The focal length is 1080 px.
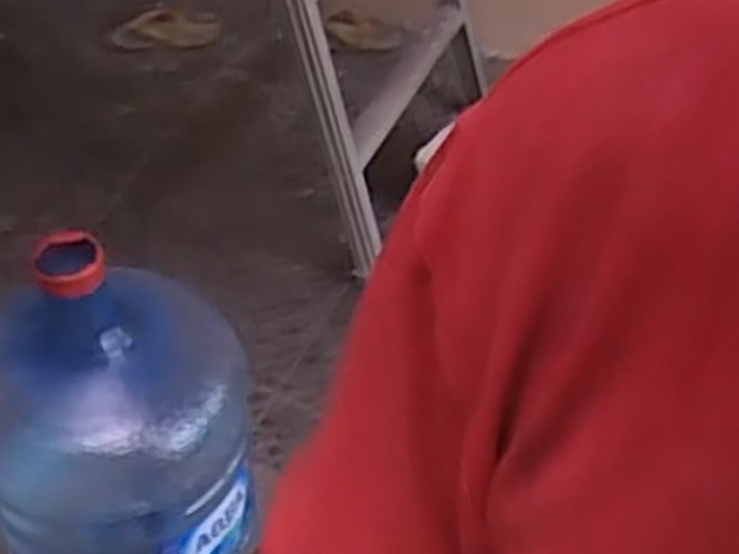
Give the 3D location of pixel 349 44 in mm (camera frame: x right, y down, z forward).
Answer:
(-43, -473, 2243)

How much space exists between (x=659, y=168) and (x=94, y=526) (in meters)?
0.778

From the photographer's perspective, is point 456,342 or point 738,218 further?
point 456,342

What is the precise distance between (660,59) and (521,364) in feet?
0.240

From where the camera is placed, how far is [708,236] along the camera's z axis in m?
0.214

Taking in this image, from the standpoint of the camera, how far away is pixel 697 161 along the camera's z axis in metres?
0.215

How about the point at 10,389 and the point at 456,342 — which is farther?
the point at 10,389

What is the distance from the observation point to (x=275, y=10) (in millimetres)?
2273

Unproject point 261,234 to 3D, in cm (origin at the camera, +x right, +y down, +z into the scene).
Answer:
(-19.5, -7.5, 195.0)

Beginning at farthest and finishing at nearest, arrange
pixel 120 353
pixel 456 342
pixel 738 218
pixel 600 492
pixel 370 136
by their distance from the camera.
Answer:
pixel 370 136, pixel 120 353, pixel 456 342, pixel 600 492, pixel 738 218

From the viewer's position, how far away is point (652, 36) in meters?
0.226

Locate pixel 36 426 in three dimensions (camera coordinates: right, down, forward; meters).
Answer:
(-0.279, 0.125, 0.885)

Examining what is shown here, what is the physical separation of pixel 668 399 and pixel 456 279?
0.204 feet

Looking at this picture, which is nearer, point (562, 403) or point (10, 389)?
point (562, 403)

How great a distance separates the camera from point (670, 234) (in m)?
0.218

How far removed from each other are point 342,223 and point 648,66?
5.658 ft

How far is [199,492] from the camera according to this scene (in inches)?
36.93

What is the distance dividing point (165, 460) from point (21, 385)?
0.148 metres

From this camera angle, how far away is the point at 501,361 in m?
0.255

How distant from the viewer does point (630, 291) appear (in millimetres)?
225

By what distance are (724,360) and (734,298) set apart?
12mm

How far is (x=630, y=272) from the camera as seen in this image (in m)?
0.225

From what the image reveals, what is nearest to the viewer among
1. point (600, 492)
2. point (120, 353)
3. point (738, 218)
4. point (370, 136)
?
point (738, 218)
